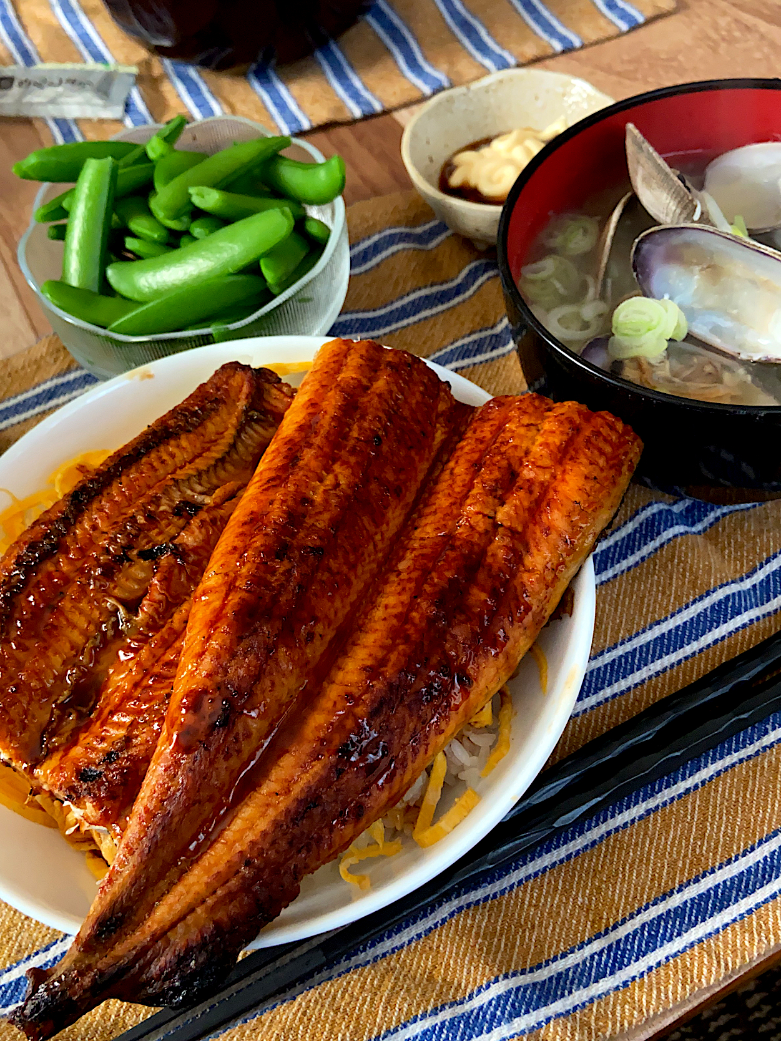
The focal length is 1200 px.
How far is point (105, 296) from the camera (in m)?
0.425
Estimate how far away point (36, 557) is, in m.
0.327
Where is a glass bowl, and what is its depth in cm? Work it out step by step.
Position in the image: (265, 322)
Edges: (40, 303), (346, 244)
Apparent span = sqrt((346 - 40)^2 + (303 - 244)^2) = 312 px
True span: about 11.1 cm
Distance = focal length * true span / apparent span = 1200 * 11.1 / 312 = 42.7 cm
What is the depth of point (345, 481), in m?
0.322
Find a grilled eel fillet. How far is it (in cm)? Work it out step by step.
Position in the image: (277, 601)
Edges: (84, 975), (407, 356)
Apparent span = sqrt((407 - 84)^2 + (975 - 356)^2) = 698 px
True span: about 17.8 cm
Distance = focal length * true span / apparent span = 1200 * 17.8 / 698 = 30.6 cm
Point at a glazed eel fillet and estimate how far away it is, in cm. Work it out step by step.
Position in the image: (137, 686)
Edges: (83, 821), (224, 486)
Apparent span = sqrt((224 - 83)^2 + (821 - 486)^2) = 363 px
True span: about 9.3 cm
Distance = focal length * true span / apparent span = 1200 * 9.3 / 363 = 30.7 cm
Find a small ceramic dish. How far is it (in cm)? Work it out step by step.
Position in the image: (480, 123)
Edges: (417, 190), (564, 73)
Apparent span = sqrt((564 - 417)^2 + (190 - 73)^2) = 188 px
True span: about 7.5 cm
Distance = focal length * true span / apparent span = 1200 * 7.5 / 188 = 47.9 cm
